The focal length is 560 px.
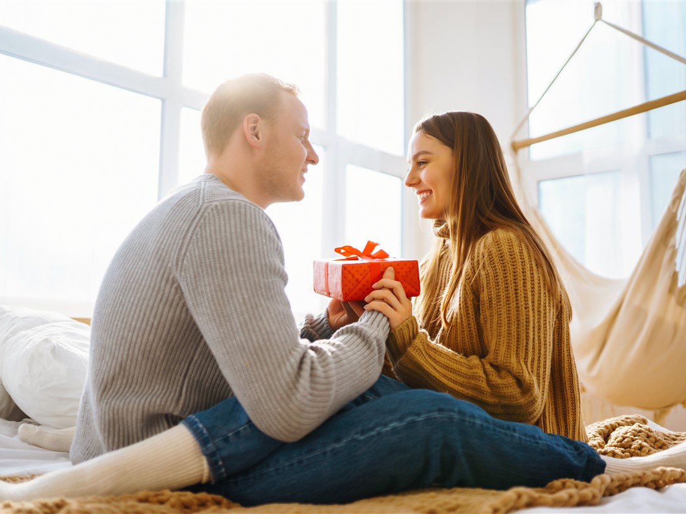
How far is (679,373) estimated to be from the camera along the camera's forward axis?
1856 millimetres

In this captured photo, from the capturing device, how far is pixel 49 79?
176 cm

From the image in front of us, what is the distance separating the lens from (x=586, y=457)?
889 mm

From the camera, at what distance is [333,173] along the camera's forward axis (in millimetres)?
2700

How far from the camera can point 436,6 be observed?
324 centimetres

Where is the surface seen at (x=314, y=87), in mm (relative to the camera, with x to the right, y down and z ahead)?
(-135, -815, 2670)

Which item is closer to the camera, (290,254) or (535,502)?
(535,502)

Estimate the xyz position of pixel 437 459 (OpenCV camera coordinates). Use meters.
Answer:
(0.13, 0.28, 0.77)

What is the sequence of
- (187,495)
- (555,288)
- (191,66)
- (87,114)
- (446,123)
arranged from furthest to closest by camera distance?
(191,66), (87,114), (446,123), (555,288), (187,495)

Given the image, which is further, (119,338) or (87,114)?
(87,114)

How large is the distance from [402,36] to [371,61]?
0.40 meters

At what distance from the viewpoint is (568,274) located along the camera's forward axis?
7.04 feet

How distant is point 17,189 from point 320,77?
4.98 ft

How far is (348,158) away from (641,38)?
1.34 meters

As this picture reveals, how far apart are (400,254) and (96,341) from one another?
2.37 m

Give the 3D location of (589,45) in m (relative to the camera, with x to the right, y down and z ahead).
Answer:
(1.18, -1.02, 2.66)

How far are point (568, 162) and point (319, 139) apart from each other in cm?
124

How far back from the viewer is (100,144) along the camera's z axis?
6.08 ft

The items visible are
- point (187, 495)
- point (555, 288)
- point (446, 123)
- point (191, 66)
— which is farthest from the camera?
point (191, 66)

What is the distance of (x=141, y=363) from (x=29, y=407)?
0.60 metres

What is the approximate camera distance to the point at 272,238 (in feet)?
2.70

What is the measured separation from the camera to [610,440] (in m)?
1.28

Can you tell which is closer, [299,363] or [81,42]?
[299,363]
